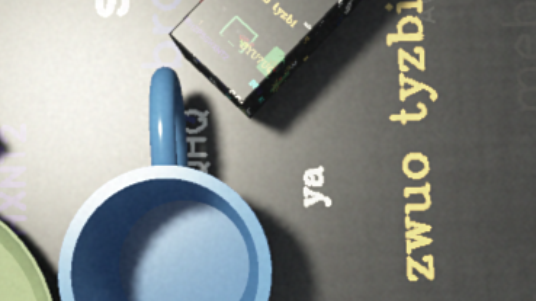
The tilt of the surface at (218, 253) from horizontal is 0 degrees.
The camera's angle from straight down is 4 degrees.
